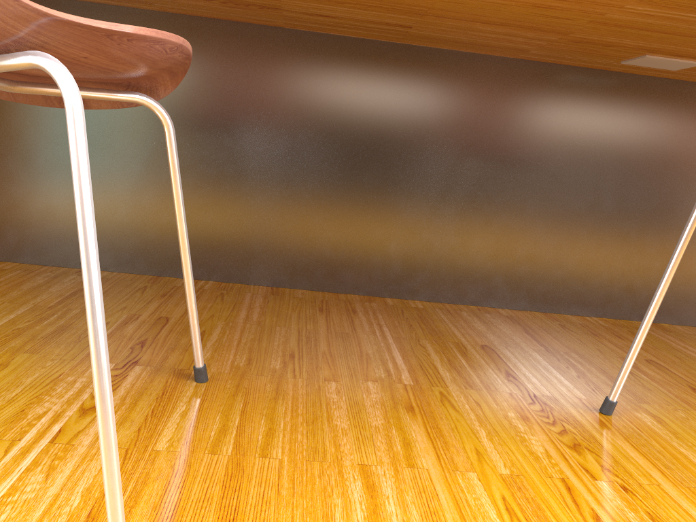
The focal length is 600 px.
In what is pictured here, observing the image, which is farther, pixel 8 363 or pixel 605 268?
pixel 605 268

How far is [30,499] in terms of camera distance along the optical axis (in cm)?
51

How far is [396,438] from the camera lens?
2.31ft

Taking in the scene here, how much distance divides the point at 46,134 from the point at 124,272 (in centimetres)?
33

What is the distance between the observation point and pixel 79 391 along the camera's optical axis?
73 centimetres

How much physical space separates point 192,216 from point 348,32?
51cm

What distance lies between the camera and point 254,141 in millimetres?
1299

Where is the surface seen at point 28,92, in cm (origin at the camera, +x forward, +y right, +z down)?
(61, -32, -17)

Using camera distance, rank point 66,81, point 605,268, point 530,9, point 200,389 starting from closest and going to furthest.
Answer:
point 66,81 → point 200,389 → point 530,9 → point 605,268

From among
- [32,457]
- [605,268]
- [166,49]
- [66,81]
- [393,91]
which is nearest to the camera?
[66,81]

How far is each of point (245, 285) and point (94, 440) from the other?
736mm

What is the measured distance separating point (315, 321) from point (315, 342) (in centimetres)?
13

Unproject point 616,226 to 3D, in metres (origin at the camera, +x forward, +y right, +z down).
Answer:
(1.39, 0.62, -0.08)

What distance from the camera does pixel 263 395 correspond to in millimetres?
778

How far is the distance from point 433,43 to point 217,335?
736 millimetres

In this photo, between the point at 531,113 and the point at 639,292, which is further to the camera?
the point at 639,292

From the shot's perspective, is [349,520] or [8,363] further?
[8,363]

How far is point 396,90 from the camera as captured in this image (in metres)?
1.30

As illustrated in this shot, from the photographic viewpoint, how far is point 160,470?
0.58 m

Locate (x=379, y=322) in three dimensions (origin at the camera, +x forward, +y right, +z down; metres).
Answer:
(1.18, 0.06, 0.12)

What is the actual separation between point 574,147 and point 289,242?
674 mm

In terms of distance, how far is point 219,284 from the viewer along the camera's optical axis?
1331mm

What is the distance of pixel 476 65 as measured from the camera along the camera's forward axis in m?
1.30
